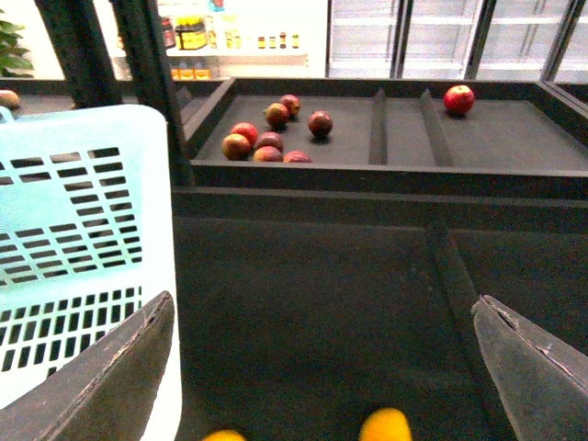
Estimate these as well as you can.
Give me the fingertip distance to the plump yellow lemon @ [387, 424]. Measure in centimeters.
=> 39.2 centimeters from the fingertips.
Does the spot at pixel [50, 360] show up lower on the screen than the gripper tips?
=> Yes.
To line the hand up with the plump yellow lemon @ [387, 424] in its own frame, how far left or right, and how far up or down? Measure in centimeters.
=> It's 9.8 centimeters to the right and 33.8 centimeters down in the gripper's frame.
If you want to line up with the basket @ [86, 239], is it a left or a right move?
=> Hmm, left.
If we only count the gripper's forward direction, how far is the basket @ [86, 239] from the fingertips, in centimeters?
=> 23.3 centimeters more.
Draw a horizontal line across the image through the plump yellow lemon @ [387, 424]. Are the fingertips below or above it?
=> The fingertips appear above the plump yellow lemon @ [387, 424] in the image.
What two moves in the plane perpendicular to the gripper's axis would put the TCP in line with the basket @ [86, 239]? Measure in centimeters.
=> To line the gripper up with the basket @ [86, 239] in its own frame, it should move 21.8 centimeters to the left and 12.6 centimeters down.
